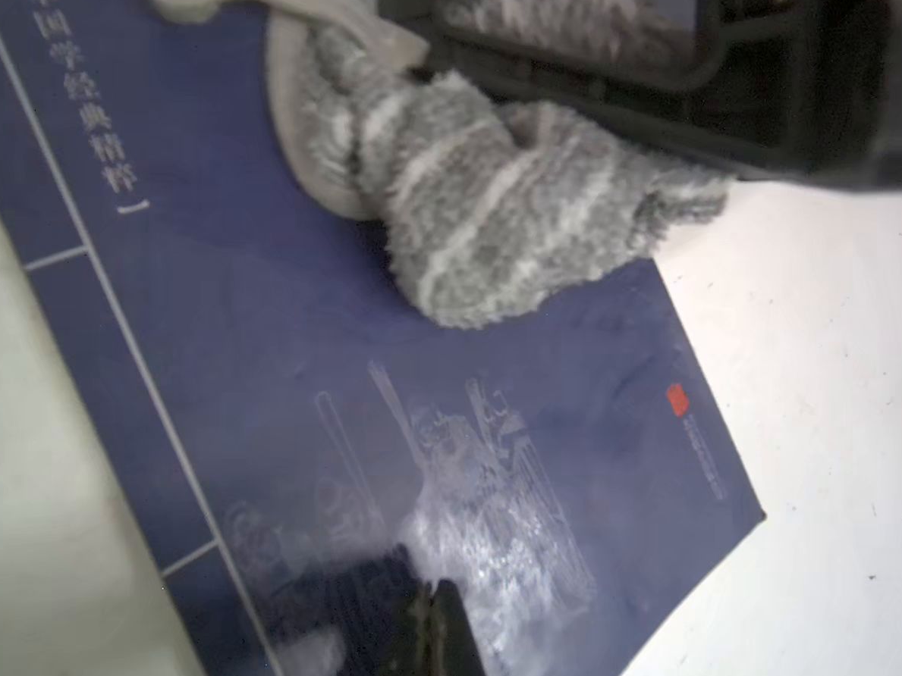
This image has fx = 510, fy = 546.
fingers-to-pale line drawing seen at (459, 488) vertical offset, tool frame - Up: 0.006 m.
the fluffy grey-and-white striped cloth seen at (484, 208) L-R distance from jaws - Right: 0.009 m.
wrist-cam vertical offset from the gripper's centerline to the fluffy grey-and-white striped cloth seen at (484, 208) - Up: 0.063 m.
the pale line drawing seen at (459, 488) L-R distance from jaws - Right: 0.005 m.
